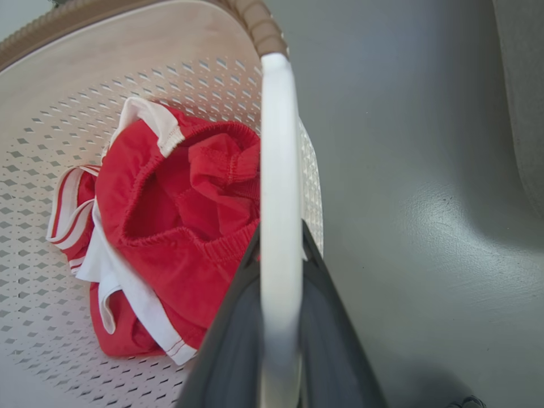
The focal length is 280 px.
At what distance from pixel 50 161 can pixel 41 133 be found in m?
0.034

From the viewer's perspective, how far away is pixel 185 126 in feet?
0.640

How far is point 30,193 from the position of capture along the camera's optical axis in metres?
0.248

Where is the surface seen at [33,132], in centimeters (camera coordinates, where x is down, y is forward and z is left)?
(-6.0, 22.2, 19.8)

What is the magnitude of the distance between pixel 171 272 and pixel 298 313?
15.5cm

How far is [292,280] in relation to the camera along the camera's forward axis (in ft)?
0.214

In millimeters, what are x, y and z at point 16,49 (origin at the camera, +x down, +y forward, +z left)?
(-88, 148, 144)

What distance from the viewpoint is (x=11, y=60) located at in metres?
0.156

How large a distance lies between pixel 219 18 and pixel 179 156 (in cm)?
10.1

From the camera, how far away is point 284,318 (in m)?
0.065

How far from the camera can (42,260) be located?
255 mm

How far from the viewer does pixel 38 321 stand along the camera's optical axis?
0.234 meters

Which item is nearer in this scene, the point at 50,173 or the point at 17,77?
the point at 17,77

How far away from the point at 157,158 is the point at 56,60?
0.263 ft

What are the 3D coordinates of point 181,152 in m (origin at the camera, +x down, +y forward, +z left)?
(-0.037, 0.198, 0.065)

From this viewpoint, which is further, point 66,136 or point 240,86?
point 66,136

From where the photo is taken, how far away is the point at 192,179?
0.569ft

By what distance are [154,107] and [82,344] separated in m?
0.206

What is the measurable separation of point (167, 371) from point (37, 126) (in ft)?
0.720

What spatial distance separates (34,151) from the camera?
236 millimetres
